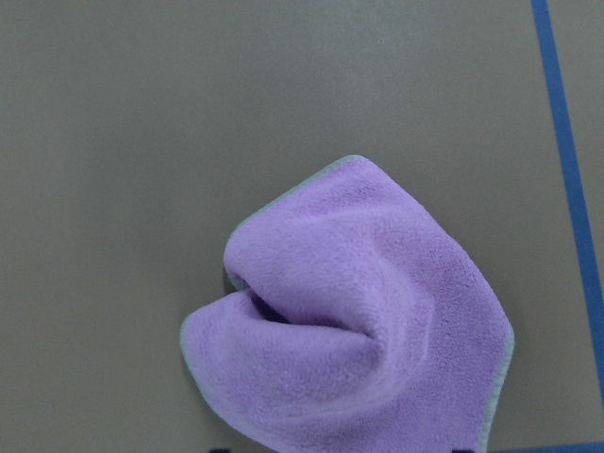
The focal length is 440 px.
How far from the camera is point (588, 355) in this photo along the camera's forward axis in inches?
9.57

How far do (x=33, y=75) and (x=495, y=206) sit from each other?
0.293m

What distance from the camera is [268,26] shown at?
27.6 cm

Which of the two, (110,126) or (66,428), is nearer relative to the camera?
(66,428)

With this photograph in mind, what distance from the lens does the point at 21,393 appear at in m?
0.241

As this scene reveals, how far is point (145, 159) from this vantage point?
0.262 metres

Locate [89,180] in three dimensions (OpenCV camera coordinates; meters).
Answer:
(-0.127, -0.026, 0.260)

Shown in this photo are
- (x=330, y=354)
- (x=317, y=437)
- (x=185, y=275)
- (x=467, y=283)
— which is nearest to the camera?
(x=330, y=354)

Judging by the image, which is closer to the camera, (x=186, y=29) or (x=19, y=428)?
(x=19, y=428)

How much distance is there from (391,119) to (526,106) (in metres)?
0.083

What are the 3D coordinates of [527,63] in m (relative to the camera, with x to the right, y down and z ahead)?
(0.139, -0.101, 0.271)

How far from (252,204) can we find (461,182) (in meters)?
0.124

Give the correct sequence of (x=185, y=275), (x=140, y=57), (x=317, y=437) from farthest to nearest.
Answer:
1. (x=140, y=57)
2. (x=185, y=275)
3. (x=317, y=437)

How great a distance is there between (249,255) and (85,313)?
108 millimetres

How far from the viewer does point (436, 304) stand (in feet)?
0.735

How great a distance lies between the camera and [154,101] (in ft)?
0.879

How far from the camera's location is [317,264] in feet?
0.602

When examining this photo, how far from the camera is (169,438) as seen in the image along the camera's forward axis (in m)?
0.236

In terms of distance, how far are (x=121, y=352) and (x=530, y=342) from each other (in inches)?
9.03

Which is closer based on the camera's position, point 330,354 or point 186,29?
point 330,354

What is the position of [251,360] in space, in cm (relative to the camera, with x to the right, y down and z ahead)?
(-2.3, 6.1, 19.8)

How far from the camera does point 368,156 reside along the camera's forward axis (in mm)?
262
